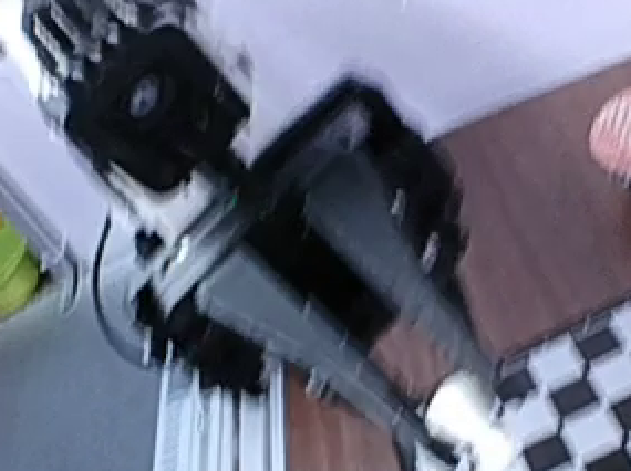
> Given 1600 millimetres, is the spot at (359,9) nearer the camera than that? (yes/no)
yes
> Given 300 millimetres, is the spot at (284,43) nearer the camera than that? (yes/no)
no
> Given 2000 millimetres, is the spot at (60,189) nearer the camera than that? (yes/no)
yes
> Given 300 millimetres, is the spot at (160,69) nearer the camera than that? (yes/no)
yes
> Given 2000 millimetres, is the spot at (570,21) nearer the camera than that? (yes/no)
yes
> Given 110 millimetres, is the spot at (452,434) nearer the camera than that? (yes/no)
no
